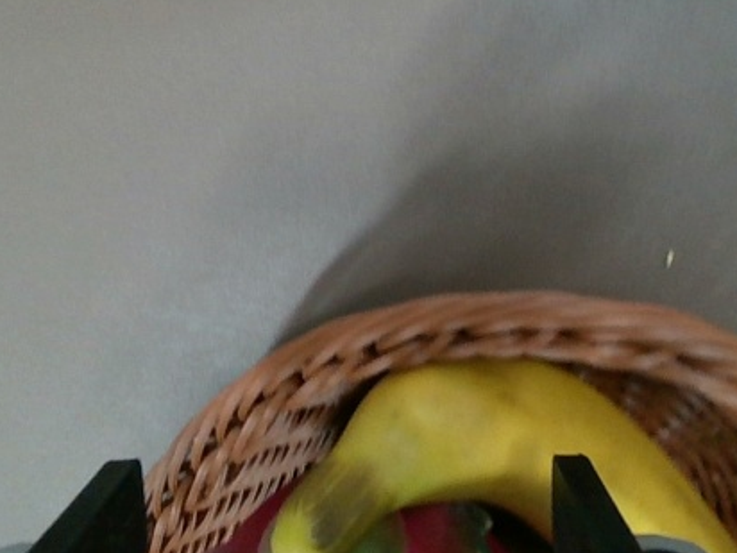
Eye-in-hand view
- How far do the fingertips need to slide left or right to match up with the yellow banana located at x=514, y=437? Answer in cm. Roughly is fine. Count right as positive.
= 4
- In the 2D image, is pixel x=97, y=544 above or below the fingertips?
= below
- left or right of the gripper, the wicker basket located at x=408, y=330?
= right
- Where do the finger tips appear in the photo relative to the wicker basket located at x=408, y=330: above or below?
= below
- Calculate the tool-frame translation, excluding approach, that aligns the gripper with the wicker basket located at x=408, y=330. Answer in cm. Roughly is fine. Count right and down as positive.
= 1, -3
